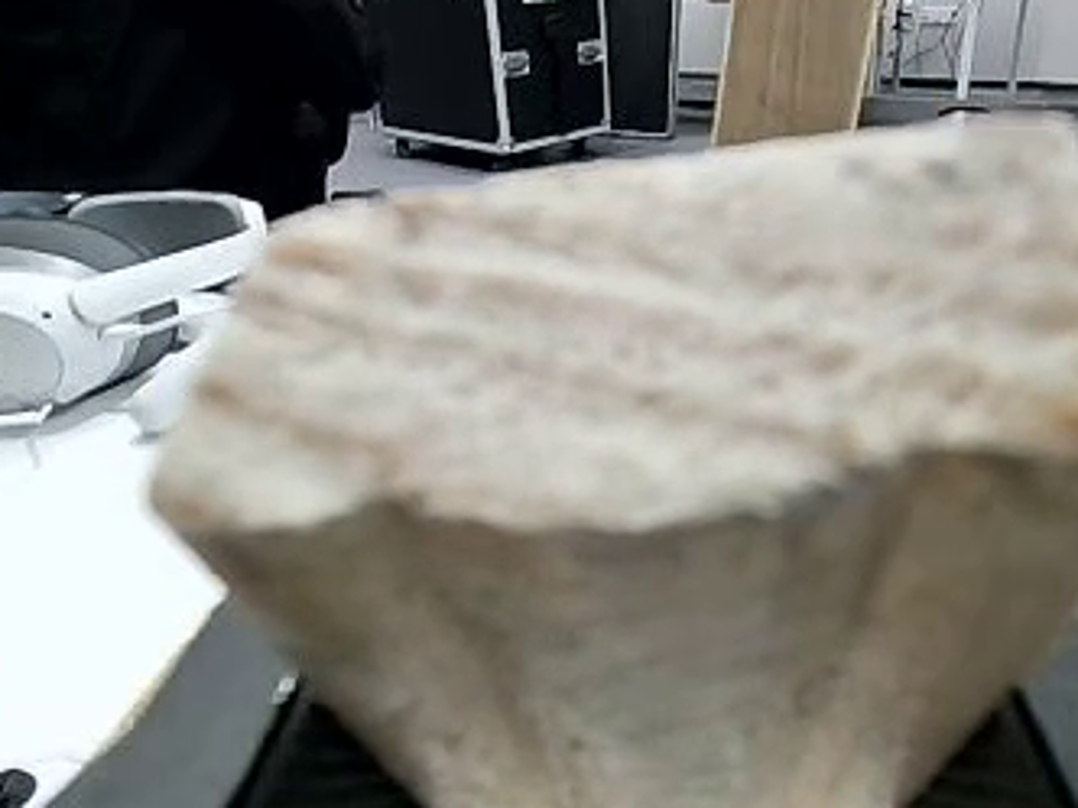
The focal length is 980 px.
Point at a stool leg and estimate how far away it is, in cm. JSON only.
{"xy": [676, 485], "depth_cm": 4.5}
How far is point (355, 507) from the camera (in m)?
0.047
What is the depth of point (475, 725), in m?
0.064
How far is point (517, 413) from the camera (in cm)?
4.8
